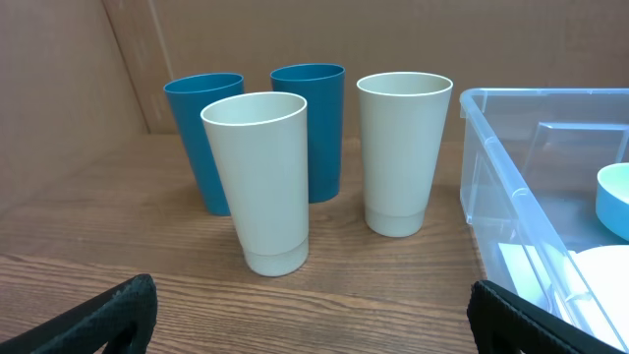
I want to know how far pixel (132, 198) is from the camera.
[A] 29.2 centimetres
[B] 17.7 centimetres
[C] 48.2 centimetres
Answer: C
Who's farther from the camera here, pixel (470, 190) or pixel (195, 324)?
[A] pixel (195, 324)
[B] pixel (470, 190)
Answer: B
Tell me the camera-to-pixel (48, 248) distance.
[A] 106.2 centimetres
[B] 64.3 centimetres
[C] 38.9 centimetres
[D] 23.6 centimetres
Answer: C
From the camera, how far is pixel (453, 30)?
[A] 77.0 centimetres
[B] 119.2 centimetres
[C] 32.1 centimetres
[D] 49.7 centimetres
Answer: D
